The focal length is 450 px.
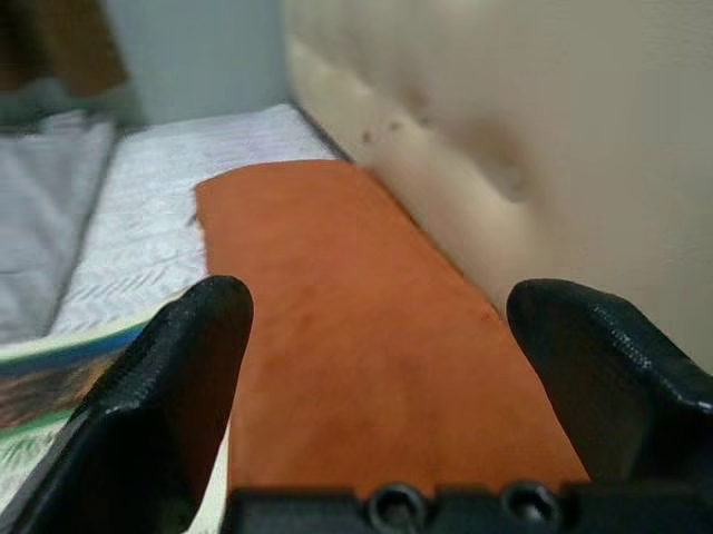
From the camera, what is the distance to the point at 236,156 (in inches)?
32.15

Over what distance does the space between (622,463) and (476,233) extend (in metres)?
0.335

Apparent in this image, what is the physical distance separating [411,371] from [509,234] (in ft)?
0.472

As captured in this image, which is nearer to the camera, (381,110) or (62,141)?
(381,110)

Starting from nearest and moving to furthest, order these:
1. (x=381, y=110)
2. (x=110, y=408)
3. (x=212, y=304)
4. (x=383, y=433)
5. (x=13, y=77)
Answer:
(x=110, y=408) → (x=212, y=304) → (x=383, y=433) → (x=381, y=110) → (x=13, y=77)

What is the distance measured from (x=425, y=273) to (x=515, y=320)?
25.4 centimetres

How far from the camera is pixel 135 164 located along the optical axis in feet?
2.641

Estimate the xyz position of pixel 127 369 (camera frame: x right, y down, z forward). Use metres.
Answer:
(-0.033, 0.015, 0.064)

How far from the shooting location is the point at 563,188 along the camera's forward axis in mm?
291

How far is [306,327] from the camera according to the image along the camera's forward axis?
31.0 cm

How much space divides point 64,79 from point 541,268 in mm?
878

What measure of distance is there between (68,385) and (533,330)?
43.2 centimetres

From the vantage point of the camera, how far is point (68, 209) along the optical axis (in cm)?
63.8

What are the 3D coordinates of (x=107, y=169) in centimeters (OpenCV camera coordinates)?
(-43.8, -16.6, 78.8)

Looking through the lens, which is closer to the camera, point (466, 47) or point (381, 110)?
point (466, 47)

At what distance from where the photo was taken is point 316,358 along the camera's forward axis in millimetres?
288

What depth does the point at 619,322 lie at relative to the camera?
0.240 feet

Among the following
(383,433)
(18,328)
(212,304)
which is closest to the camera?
(212,304)

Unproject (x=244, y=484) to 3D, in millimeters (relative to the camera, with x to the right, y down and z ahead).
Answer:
(-61, 119, 242)

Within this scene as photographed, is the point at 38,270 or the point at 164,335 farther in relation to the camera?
the point at 38,270

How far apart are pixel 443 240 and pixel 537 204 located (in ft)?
0.439

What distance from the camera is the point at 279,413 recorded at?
266 millimetres

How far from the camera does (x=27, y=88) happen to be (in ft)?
2.810
